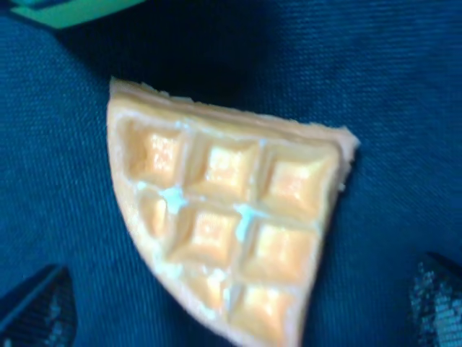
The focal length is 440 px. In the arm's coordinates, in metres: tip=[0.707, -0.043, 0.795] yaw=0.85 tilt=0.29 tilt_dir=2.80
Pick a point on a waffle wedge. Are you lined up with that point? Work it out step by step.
Waffle wedge: at (227, 239)
Going straight down, the gripper lands at: (245, 257)
Error right in the image: about -0.006 m
Error up in the image: about 0.005 m
Image right, in the arm's axes = (cos(yaw), sin(yaw)) = (cos(0.85), sin(0.85)) = (0.660, 0.751)
Image up, in the arm's axes = (-sin(yaw), cos(yaw)) = (-0.751, 0.660)
Move = error right * image right + error up * image up = -0.006 * (0.660, 0.751) + 0.005 * (-0.751, 0.660) = (-0.008, -0.001) m
New position = tip + move = (0.707, -0.043) + (-0.008, -0.001) = (0.699, -0.044) m
Distance to move = sqrt((-0.008)^2 + (-0.001)^2) = 0.008 m
Lined up (within 0.02 m)? 0.008 < 0.02, so yes
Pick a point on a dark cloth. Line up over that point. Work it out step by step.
Dark cloth: at (404, 95)
Going straight down, the gripper lands at: (245, 257)
Error right in the image: about 0.056 m
Error up in the image: about 0.053 m
Image right, in the arm's axes = (cos(yaw), sin(yaw)) = (cos(0.85), sin(0.85)) = (0.660, 0.751)
Image up, in the arm's axes = (-sin(yaw), cos(yaw)) = (-0.751, 0.660)
Move = error right * image right + error up * image up = 0.056 * (0.660, 0.751) + 0.053 * (-0.751, 0.660) = (-0.003, 0.077) m
New position = tip + move = (0.707, -0.043) + (-0.003, 0.077) = (0.704, 0.034) m
Distance to move = sqrt((-0.003)^2 + 0.077^2) = 0.077 m
Already lined up (within 0.02 m)? 0.077 >= 0.02, so no
